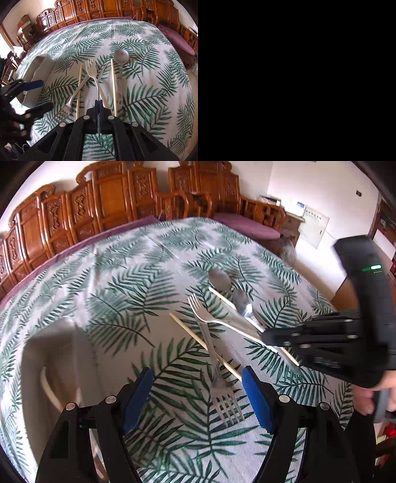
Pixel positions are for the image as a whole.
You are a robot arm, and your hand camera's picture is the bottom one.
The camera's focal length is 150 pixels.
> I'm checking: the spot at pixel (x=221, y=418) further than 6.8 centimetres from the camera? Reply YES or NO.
YES
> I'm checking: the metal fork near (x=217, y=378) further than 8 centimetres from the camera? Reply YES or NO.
YES
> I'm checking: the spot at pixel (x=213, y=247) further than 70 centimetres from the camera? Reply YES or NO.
NO
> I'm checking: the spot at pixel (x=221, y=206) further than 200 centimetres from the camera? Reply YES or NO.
NO
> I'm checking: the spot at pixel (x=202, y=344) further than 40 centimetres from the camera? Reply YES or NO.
NO
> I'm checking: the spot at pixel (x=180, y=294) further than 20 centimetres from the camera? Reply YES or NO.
YES
